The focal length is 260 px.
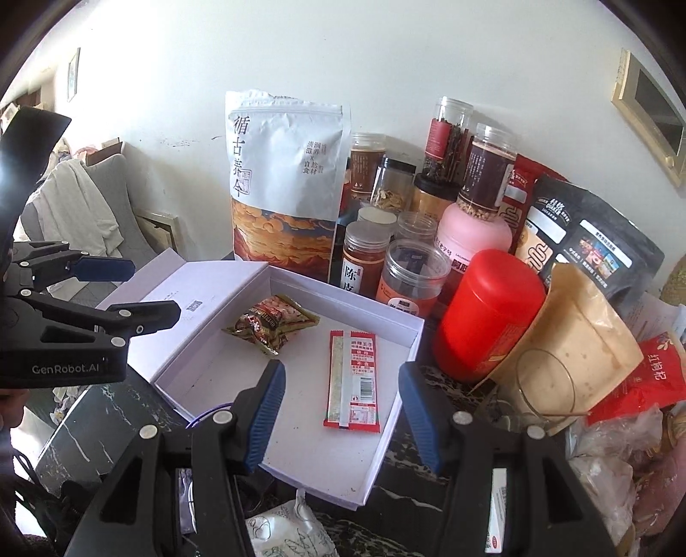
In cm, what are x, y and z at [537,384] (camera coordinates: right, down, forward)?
(22.8, 10.3, 23.2)

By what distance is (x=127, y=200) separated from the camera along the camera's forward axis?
2.149 feet

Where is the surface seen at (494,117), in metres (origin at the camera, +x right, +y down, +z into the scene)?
(0.243, -0.284, 0.293)

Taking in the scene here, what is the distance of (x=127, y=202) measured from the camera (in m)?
0.655

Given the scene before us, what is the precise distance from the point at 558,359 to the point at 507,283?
0.110 m

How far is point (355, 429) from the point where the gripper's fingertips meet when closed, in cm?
15.9

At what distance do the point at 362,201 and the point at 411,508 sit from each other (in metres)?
0.441

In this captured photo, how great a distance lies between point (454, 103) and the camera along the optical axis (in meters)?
0.281

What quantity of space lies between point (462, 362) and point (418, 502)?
0.567 ft

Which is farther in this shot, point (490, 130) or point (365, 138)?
point (365, 138)

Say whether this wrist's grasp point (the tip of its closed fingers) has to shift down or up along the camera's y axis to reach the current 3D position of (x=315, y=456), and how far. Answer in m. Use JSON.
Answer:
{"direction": "down", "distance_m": 0.124}

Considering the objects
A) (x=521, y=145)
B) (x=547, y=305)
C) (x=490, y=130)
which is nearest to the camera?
(x=547, y=305)

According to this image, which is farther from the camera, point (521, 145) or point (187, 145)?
point (187, 145)

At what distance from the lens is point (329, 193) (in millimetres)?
291

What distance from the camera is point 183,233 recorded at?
784 mm

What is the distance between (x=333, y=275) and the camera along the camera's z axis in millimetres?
398

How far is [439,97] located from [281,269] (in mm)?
374

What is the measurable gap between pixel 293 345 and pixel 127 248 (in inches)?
31.30

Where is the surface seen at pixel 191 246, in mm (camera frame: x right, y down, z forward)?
(-523, -174, 806)

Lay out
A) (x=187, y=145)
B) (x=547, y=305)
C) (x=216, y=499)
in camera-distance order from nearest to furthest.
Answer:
1. (x=216, y=499)
2. (x=547, y=305)
3. (x=187, y=145)

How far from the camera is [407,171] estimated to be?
360 millimetres

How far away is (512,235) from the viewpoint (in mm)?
340

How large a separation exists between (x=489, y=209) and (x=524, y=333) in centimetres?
15.7

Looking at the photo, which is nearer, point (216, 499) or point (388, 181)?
point (216, 499)

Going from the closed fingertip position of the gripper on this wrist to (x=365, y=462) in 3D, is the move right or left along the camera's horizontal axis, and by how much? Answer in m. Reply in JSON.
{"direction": "right", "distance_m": 0.023}

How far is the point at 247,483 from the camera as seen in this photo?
6.52 inches

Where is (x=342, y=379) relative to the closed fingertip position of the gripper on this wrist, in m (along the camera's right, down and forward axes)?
(0.000, 0.057, 0.157)
